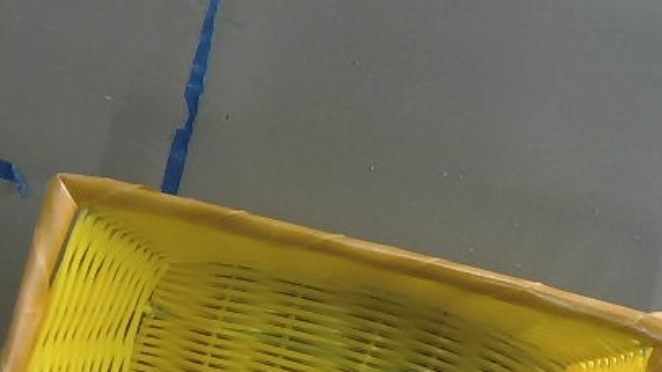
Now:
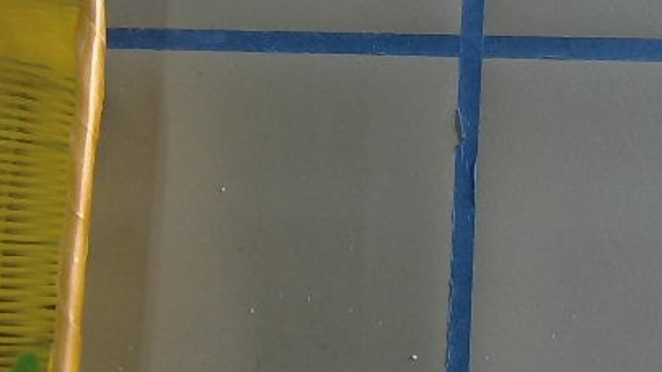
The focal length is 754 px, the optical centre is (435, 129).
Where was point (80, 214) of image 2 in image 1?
out of view
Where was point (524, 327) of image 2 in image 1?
out of view
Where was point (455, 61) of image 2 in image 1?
out of view
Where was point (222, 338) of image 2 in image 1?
out of view
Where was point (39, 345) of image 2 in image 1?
out of view
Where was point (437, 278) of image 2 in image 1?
out of view
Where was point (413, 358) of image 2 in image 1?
out of view
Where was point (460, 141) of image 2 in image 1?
out of view
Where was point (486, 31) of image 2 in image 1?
out of view
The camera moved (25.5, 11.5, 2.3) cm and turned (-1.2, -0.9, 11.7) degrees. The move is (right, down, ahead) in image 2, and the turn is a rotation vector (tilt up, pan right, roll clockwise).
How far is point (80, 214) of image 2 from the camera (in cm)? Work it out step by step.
In image 1: out of view, so can't triangulate
Estimated depth ≈ 29.0 cm
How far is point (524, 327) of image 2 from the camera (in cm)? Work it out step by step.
In image 1: out of view, so can't triangulate
Estimated depth ≈ 33.5 cm
